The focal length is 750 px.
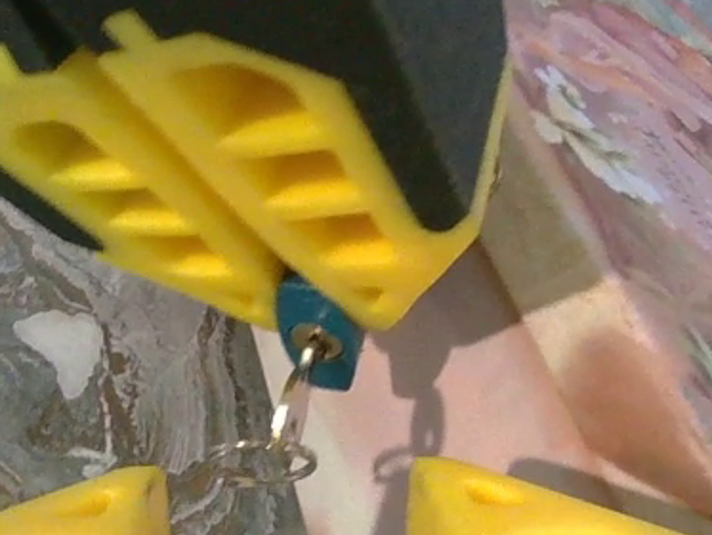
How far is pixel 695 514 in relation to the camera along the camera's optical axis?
97 mm

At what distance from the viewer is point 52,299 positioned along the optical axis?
16.5cm

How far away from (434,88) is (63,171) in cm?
4.2

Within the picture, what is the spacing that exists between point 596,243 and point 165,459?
0.098m

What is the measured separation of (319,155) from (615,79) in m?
0.123

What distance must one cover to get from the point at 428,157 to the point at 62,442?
0.370ft

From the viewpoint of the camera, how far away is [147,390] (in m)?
0.165

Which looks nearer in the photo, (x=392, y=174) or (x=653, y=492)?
(x=392, y=174)

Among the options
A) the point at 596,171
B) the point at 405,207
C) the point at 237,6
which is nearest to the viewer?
the point at 237,6

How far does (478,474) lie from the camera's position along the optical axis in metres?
0.088

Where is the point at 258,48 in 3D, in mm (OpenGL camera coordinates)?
(-8, 17, -58)

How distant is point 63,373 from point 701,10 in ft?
1.340

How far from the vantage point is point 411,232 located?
7.8 cm

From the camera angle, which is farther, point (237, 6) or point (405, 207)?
point (405, 207)

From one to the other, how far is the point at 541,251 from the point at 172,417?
0.091 metres

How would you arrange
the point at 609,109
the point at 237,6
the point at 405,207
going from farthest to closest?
the point at 609,109
the point at 405,207
the point at 237,6

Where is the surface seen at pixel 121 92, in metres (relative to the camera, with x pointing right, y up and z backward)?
(-0.022, 0.016, -0.068)

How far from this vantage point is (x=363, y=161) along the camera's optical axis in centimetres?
6.9

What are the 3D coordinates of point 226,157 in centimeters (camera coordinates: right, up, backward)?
(-1.3, 1.1, -7.1)

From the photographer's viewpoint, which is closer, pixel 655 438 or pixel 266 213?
pixel 266 213

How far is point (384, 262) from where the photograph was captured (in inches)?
3.27

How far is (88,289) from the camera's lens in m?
0.172

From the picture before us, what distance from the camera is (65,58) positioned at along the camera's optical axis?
0.210ft
